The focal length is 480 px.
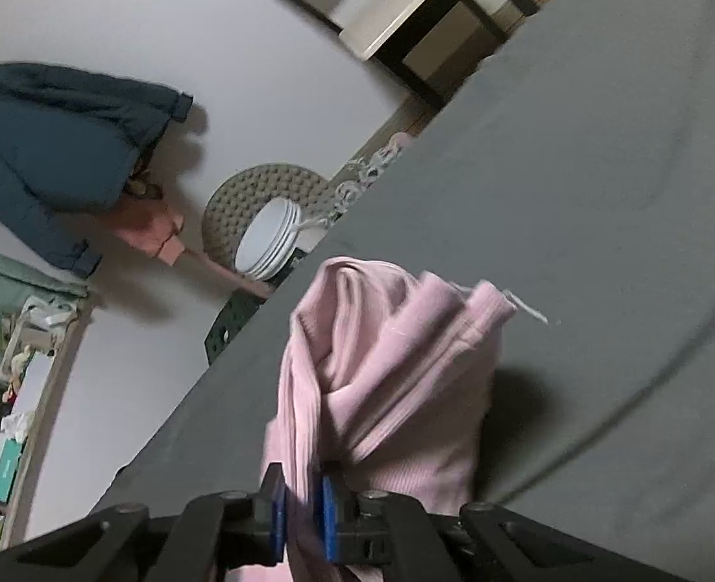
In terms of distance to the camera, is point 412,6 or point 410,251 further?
point 412,6

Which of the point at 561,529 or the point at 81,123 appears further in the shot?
the point at 81,123

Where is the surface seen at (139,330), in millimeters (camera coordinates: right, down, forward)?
(-657, 107, 1360)

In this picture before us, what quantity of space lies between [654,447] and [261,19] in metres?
1.483

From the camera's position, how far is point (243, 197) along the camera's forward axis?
1.603m

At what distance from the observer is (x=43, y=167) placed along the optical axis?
999mm

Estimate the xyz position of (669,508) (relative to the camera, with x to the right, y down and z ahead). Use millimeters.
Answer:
(125, 77, 145)

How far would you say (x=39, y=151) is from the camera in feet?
3.288

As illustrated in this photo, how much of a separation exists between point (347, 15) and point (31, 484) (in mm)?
1480

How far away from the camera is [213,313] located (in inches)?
66.01

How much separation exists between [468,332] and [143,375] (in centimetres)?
129.0

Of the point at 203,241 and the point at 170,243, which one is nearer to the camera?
the point at 170,243

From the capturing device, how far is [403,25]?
936 mm

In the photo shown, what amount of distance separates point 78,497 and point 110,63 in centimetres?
123.7

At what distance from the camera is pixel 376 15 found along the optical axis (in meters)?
1.047

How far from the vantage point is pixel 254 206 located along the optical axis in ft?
5.345

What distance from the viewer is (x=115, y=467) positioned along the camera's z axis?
983 mm

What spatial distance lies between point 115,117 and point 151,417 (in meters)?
0.851

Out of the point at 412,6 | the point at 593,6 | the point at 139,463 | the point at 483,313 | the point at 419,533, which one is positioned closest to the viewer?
the point at 419,533

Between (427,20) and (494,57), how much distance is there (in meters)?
0.654

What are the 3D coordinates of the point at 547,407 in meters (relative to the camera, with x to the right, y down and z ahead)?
(0.092, 0.052, 0.214)

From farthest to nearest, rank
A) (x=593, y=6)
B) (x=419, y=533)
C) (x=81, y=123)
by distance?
(x=81, y=123) → (x=593, y=6) → (x=419, y=533)

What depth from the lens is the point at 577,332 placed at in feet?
0.727
